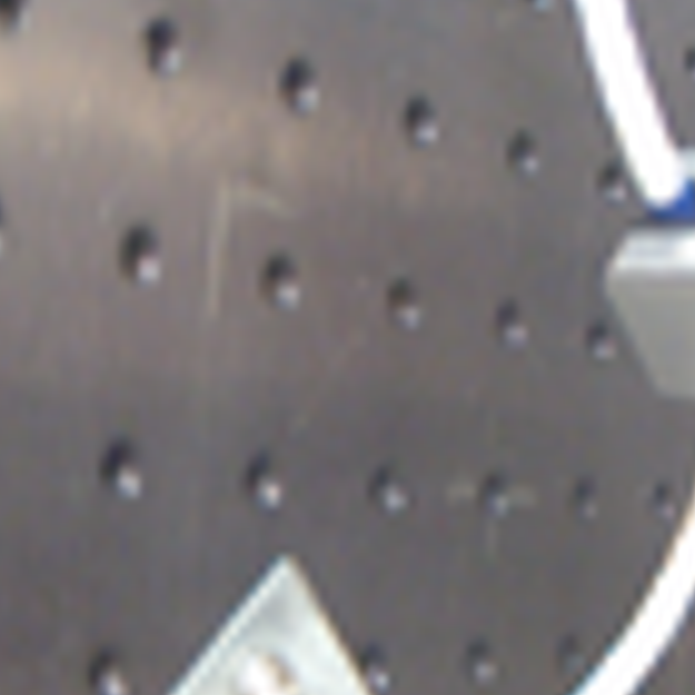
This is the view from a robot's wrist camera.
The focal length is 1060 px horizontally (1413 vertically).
How far away from the viewer does the point at (163, 471) sit? Tell me briefly.
The point at (163, 471) sits about 0.164 meters away.
As seen in the photo, which lies farther from the camera: the point at (451, 342) or the point at (143, 441)? Tell me briefly.
The point at (451, 342) is the more distant one.
What distance separates the point at (451, 342) from the point at (680, 14)? Tell me briefly.
Around 0.082 meters.
How much distance separates the camera from the point at (322, 193)? Tell me briefly.
About 0.176 meters from the camera.
Tell me the distance from the viewpoint to the point at (511, 521). Tell me briefly.
It's roughly 0.202 meters from the lens.
For my depth test, please say which of the point at (431, 501) and the point at (680, 14) is the farther object. Tell me briefly.
The point at (680, 14) sits farther back.
